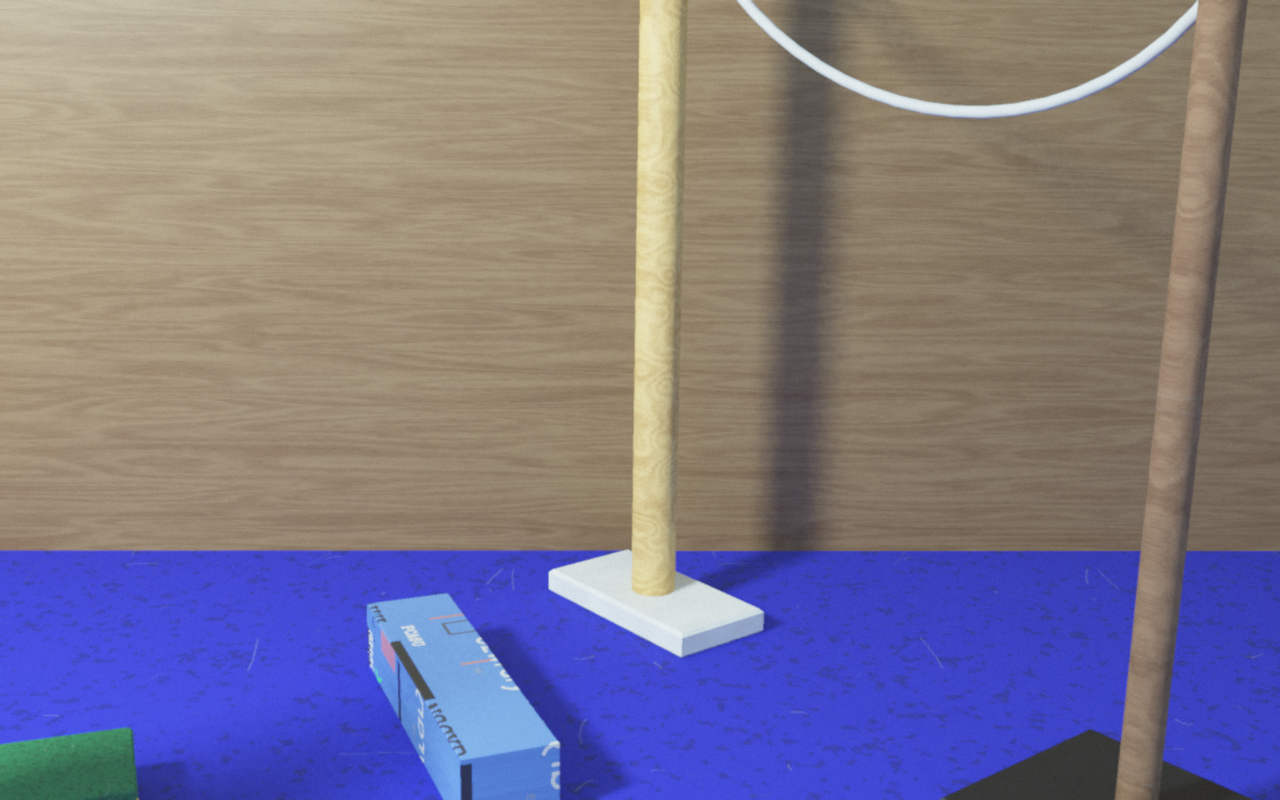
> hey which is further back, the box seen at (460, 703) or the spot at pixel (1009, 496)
the spot at pixel (1009, 496)
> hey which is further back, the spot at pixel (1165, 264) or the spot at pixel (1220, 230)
the spot at pixel (1165, 264)
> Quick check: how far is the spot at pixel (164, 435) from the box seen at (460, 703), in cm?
37.0 cm
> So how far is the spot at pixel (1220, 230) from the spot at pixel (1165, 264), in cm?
40.5 cm
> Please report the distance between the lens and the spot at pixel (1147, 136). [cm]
96.5 cm
